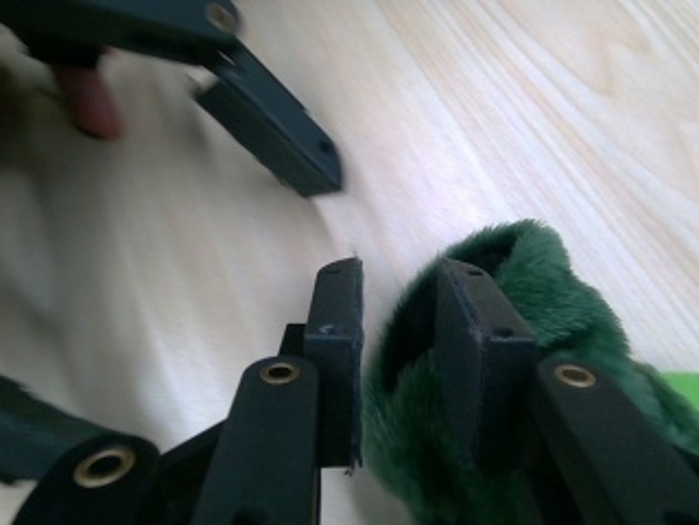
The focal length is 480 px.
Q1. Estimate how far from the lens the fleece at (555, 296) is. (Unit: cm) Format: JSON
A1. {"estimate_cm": 8.8}

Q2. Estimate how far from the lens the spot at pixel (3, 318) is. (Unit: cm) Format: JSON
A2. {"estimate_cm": 13.3}

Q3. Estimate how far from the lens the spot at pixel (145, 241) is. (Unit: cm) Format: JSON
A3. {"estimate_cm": 13.9}

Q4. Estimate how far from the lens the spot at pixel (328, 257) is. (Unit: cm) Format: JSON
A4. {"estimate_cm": 13.4}

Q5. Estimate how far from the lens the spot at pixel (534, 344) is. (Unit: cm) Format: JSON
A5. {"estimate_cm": 6.9}

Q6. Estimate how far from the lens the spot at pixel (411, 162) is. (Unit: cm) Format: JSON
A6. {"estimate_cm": 14.3}

